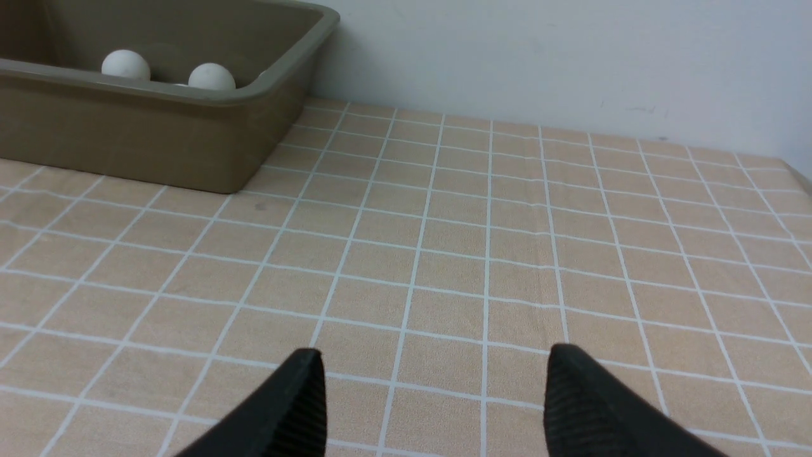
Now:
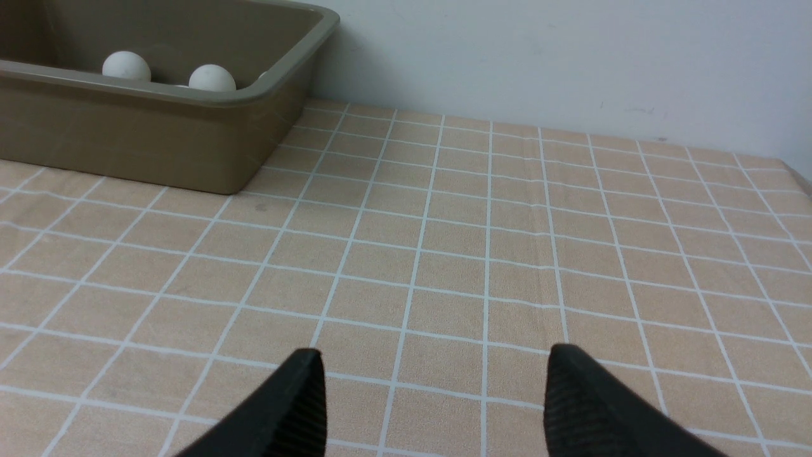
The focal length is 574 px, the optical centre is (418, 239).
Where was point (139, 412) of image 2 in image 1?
[137, 412]
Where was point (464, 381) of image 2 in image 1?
[464, 381]
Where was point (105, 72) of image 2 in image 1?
[104, 71]
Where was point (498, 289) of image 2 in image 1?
[498, 289]
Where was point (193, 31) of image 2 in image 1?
[193, 30]
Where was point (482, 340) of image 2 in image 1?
[482, 340]
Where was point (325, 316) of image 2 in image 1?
[324, 316]
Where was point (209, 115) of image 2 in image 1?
[208, 114]
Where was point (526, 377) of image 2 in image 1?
[526, 378]
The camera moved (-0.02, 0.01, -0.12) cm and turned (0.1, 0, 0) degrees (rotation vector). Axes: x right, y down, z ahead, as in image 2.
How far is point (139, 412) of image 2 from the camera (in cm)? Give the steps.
Match in image 1: (137, 412)
Lens distortion: small
With the camera's turn undone = (137, 412) rotated by (-0.1, 0, 0) degrees = (137, 413)
Shift in x = 137 - 139 = -2 px, too small to triangulate
Estimated depth ~ 27.7 cm
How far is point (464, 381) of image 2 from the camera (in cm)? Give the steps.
Match in image 1: (464, 381)
Lens distortion: small
With the camera's turn undone = (464, 381) rotated by (-0.1, 0, 0) degrees = (464, 382)
Shift in y = 382 - 381 = 1 px, too small to triangulate
Estimated depth ~ 31.2 cm
